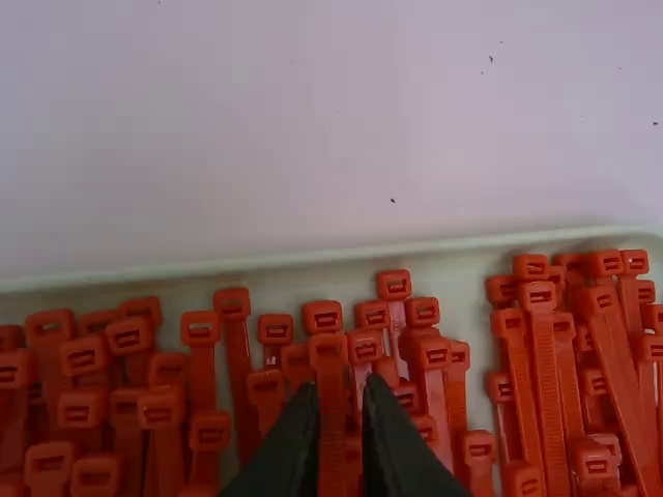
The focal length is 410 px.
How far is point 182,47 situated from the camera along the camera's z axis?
12.6 centimetres

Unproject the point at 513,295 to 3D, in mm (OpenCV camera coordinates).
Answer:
(52, 13, 121)

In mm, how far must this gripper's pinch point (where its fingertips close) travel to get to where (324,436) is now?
14

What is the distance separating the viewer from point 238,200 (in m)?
0.12

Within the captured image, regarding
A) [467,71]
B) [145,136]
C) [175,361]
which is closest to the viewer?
[175,361]

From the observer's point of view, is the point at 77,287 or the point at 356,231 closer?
the point at 77,287

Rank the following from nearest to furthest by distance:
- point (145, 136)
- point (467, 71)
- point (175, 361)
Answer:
point (175, 361) < point (145, 136) < point (467, 71)

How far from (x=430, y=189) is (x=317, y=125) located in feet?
0.14

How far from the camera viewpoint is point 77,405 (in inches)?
3.56

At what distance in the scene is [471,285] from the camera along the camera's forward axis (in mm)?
124

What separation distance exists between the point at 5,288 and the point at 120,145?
48 mm

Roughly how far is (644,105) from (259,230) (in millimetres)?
158

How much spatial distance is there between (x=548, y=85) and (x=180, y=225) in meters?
0.14

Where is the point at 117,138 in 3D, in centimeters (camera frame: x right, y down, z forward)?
(-6.5, -3.3, 11.7)

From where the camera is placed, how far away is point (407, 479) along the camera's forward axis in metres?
0.06

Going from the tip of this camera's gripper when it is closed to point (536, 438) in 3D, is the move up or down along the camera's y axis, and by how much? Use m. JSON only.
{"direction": "down", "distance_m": 0.018}

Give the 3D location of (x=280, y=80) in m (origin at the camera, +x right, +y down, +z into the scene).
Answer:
(-0.019, -0.056, 0.130)

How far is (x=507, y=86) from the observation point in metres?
0.15

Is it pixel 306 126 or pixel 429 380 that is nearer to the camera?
pixel 429 380

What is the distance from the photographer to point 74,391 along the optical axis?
3.60 inches

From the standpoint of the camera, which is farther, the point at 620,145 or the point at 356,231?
the point at 620,145

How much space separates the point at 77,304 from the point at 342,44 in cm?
11.4

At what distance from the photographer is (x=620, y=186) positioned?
149mm

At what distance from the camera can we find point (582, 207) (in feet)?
0.47

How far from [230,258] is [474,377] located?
0.08 metres

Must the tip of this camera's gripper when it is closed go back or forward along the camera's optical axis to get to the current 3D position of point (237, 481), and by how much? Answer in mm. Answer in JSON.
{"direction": "back", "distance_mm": 40}

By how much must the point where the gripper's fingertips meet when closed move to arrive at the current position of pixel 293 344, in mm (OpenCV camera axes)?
(-13, -10, 14)
